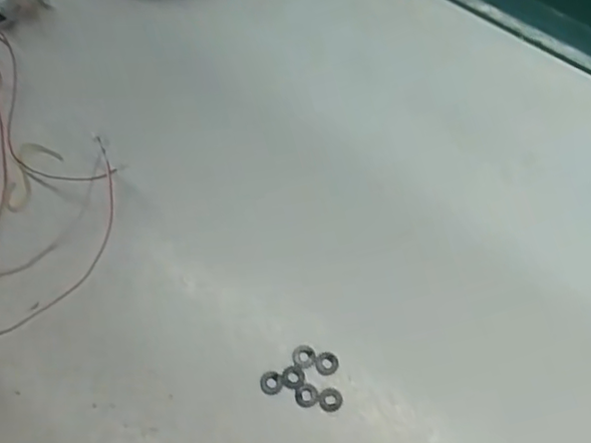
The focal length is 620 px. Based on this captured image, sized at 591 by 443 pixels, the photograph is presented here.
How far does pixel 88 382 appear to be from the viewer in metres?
0.287

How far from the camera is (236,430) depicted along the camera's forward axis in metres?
0.279

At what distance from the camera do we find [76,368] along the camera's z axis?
289 millimetres

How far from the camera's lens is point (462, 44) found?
1.195 ft

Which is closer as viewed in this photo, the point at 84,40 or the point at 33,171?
the point at 33,171

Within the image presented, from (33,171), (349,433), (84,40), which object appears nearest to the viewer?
(349,433)

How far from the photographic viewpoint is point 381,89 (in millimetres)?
367

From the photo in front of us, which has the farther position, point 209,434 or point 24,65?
point 24,65

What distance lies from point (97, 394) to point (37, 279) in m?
0.068

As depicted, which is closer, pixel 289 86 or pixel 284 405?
pixel 284 405

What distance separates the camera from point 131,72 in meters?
0.379

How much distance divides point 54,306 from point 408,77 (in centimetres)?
23.1

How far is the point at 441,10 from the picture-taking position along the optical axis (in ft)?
1.185

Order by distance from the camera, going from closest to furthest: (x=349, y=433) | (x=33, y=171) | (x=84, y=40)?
(x=349, y=433) < (x=33, y=171) < (x=84, y=40)

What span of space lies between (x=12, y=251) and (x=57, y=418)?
9.0cm

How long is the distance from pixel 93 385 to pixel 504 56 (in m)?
0.286

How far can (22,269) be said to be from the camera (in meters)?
0.313

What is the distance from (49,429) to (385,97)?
0.253 meters

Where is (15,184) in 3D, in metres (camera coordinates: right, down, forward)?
(-0.148, -0.019, 0.328)

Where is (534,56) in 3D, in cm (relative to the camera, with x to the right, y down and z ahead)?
(13.9, -9.6, 36.2)

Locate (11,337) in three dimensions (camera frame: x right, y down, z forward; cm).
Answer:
(-13.4, 5.5, 29.3)

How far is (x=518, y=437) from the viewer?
28.0cm

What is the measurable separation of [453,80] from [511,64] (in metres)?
0.034
